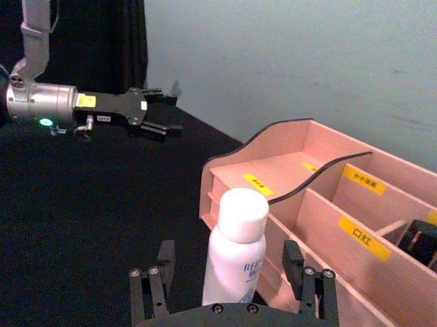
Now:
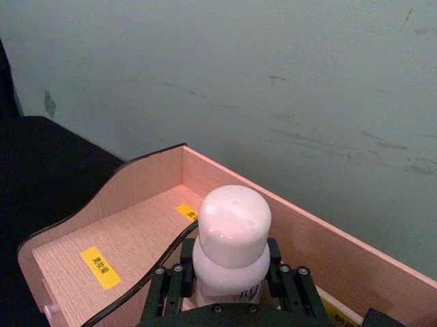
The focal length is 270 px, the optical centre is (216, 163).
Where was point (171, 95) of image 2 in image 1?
[295, 85]
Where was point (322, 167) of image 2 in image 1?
[432, 148]
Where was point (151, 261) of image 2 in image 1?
[292, 188]
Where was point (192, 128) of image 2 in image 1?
[309, 113]
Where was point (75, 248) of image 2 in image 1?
[238, 172]
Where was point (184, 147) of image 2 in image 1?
[311, 121]
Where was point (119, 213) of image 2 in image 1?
[260, 160]
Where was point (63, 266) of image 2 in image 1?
[233, 179]
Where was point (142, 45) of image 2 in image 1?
[277, 45]
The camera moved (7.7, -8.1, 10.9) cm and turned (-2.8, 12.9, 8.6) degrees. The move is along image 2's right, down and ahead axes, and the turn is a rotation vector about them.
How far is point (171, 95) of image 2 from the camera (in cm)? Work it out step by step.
Match in image 1: (295, 85)
Lens distortion: small
With the camera's turn undone = (295, 85) rotated by (2.8, -12.9, -8.6) degrees = (220, 67)
Parallax in x = 220 - 171 = 49 px
Pixels from centre = 220 - 216 = 4 px
Depth = (focal length × move right - pixels from centre × move ahead) / parallax = (270 × 7.7 - 4 × 10.9) / 49 = (2079 - 43.6) / 49 = 2035.4 / 49 = 41.5 cm
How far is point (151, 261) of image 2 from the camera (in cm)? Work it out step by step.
Match in image 1: (292, 188)
Lens distortion: small
With the camera's turn undone = (292, 188) rotated by (2.8, -12.9, -8.6) degrees = (231, 167)
Parallax in y = 167 - 261 = -94 px
Pixels from centre = 167 - 163 = 4 px
Depth = (focal length × move down - pixels from centre × move ahead) / parallax = (270 × (-8.1) - 4 × 10.9) / (-94) = (-2187 - 43.6) / (-94) = -2230.6 / (-94) = 23.7 cm
